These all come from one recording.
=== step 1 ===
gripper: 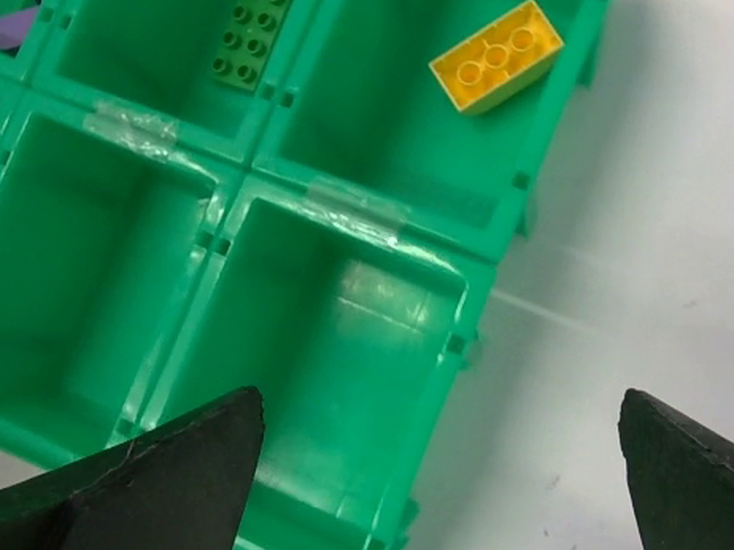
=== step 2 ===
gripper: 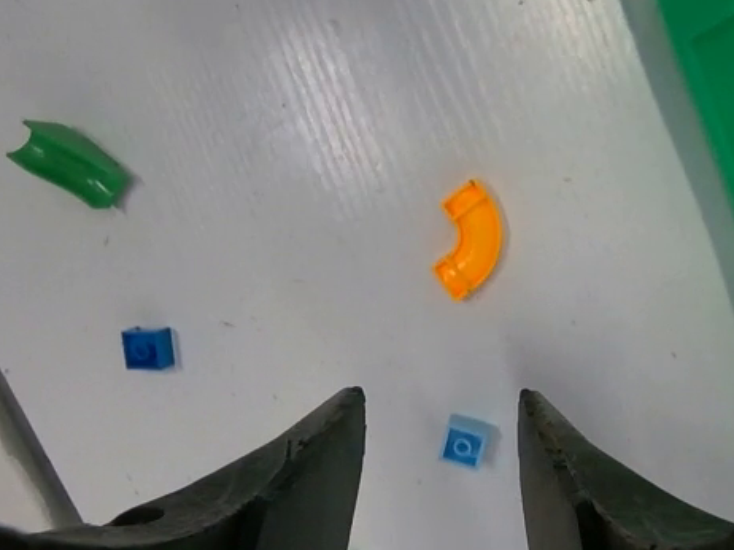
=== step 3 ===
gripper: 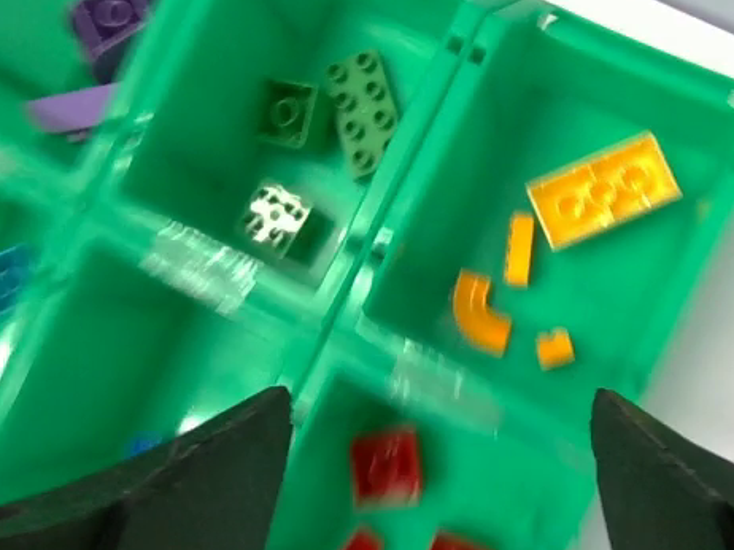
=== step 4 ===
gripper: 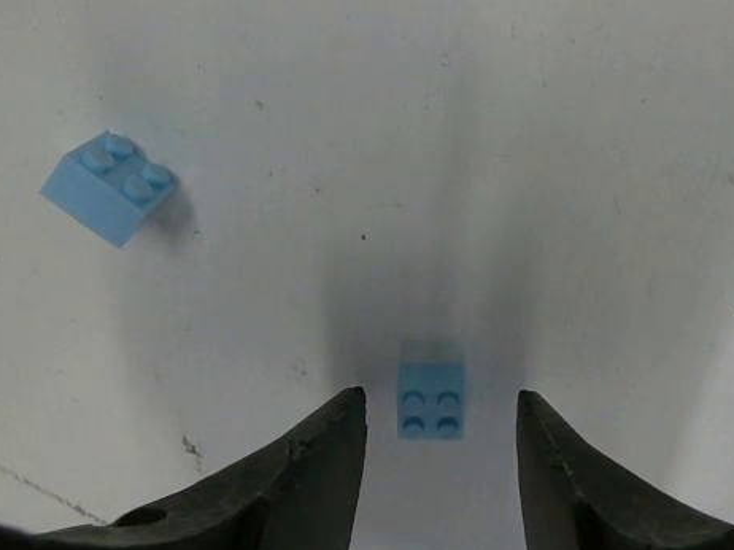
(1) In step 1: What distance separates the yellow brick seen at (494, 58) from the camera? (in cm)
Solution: 32.7
